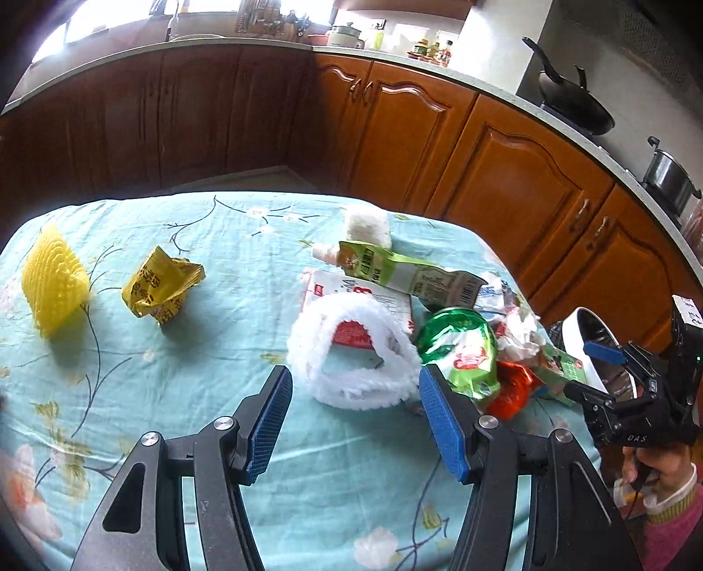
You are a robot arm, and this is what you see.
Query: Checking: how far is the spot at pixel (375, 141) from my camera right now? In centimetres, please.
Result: 95.2 centimetres
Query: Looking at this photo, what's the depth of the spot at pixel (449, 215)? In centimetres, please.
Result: 82.4 centimetres
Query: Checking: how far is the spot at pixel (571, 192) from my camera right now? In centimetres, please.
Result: 49.3 centimetres
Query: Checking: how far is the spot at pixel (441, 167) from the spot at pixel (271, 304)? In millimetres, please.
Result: 779 millimetres
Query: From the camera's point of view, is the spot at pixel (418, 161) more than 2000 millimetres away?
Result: no
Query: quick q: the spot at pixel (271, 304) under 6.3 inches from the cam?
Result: no
